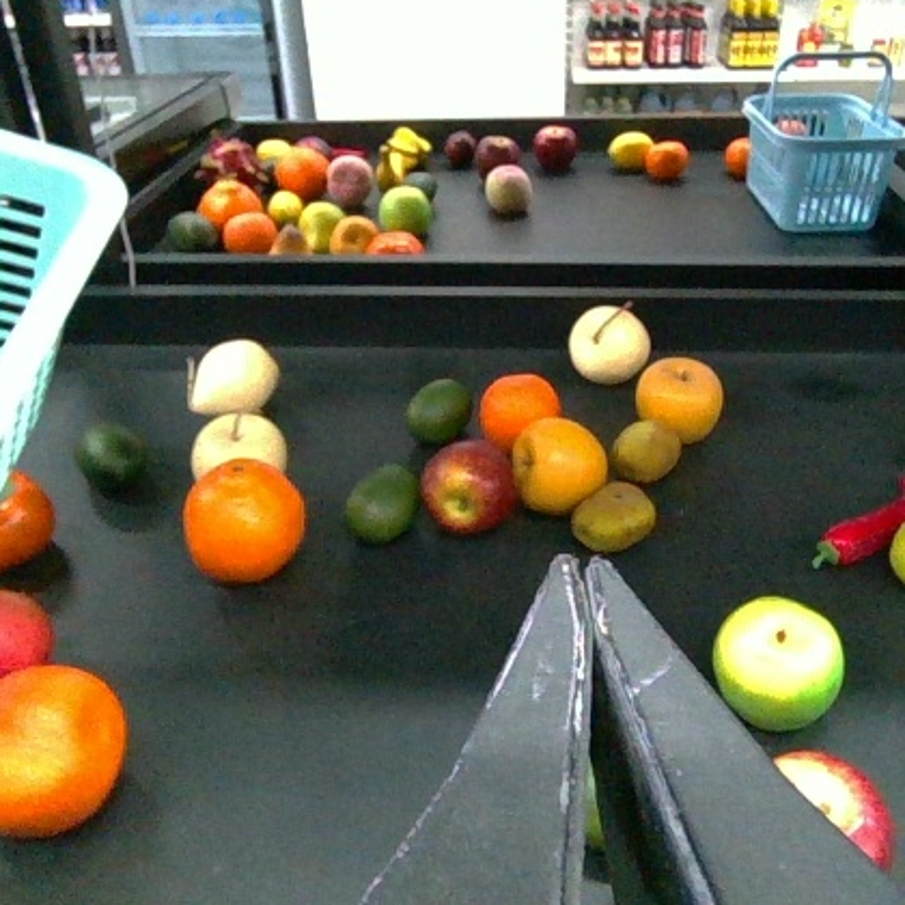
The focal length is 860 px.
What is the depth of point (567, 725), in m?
0.072
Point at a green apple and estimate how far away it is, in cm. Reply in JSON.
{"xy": [778, 651], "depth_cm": 55.1}
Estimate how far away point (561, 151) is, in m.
1.643
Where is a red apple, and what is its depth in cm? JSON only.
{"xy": [468, 490], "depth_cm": 71.0}
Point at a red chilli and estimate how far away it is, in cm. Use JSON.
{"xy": [860, 537], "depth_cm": 69.8}
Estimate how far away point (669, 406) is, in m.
0.832
